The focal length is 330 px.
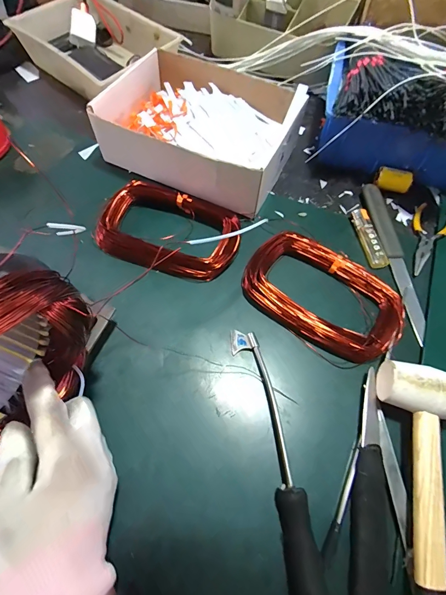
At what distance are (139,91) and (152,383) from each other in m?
0.42

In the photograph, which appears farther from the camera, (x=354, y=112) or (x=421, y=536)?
(x=354, y=112)

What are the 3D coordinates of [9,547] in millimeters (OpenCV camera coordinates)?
(-121, 142, 186)

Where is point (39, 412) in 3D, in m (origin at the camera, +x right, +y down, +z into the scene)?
(-0.128, 0.080, 0.228)

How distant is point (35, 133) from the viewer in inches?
19.99

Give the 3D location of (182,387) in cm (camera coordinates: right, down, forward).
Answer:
(-4.2, 9.2, 33.7)

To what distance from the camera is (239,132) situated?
0.46m

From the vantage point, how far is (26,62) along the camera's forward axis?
0.58 meters

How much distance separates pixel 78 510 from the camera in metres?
0.20

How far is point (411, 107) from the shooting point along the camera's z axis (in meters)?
0.39

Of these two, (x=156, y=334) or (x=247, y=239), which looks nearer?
(x=156, y=334)

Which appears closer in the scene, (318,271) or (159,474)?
(159,474)

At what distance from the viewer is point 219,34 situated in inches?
22.72

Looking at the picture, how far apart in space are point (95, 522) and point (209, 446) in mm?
122

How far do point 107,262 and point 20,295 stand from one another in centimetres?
22.4

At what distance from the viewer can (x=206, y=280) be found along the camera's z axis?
394 mm

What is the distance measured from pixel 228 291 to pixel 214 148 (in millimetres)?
206

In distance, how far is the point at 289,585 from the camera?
0.26m

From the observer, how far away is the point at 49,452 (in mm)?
214

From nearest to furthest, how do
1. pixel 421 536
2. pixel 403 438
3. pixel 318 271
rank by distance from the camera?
1. pixel 421 536
2. pixel 403 438
3. pixel 318 271

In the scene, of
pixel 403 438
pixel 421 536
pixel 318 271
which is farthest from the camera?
pixel 318 271

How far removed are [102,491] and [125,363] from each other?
5.25 inches

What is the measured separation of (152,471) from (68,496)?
11.4cm
